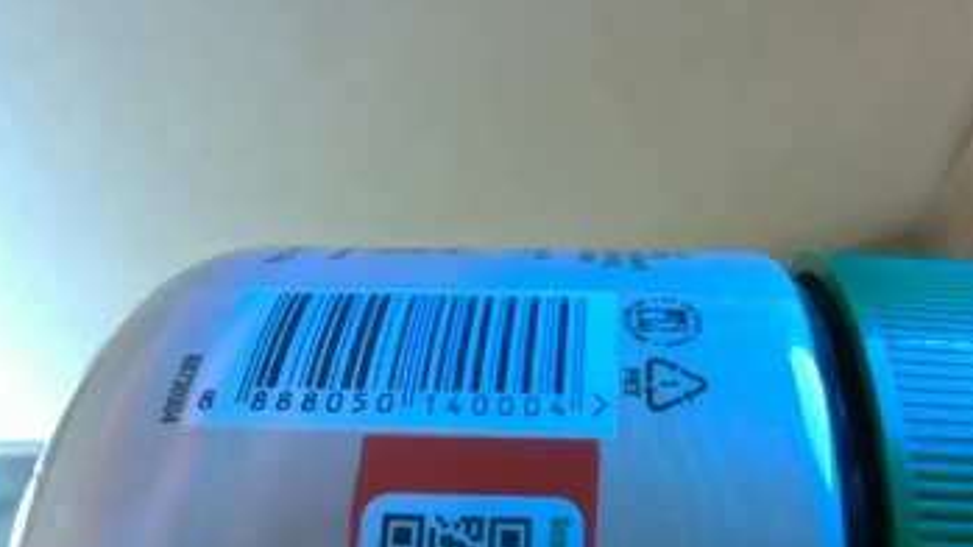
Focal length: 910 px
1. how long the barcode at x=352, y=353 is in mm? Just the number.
29
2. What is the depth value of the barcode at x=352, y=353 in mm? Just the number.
70
